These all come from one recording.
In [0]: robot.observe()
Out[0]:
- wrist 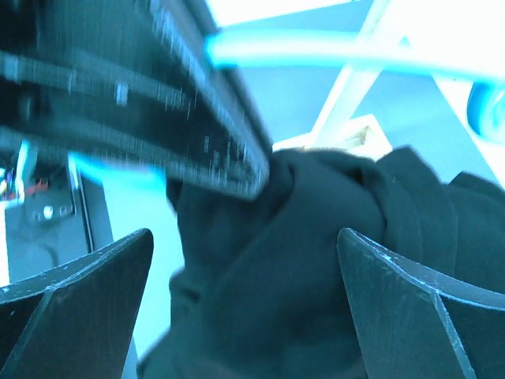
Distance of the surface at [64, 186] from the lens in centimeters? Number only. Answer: 51.1
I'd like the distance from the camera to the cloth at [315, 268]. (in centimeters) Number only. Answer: 14.2
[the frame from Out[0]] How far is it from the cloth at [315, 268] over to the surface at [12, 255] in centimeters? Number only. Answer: 51.5
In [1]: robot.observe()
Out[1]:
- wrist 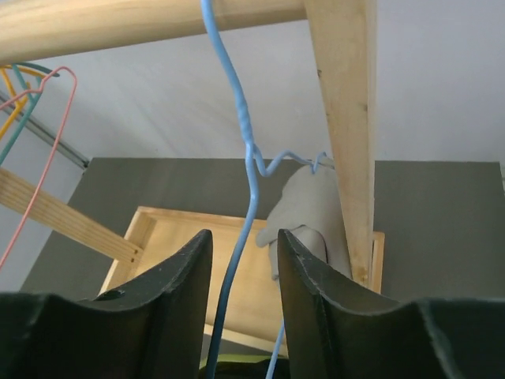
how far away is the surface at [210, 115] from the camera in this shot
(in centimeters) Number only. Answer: 69.8
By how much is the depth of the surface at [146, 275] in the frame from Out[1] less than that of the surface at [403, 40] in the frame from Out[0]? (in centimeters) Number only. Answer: 61.5
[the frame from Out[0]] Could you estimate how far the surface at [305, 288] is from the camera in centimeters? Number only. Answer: 14.1
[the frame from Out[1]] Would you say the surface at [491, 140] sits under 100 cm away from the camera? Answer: Yes.
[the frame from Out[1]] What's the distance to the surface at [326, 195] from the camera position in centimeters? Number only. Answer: 30.7
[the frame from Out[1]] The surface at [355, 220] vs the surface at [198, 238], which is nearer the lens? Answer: surface at [198, 238]
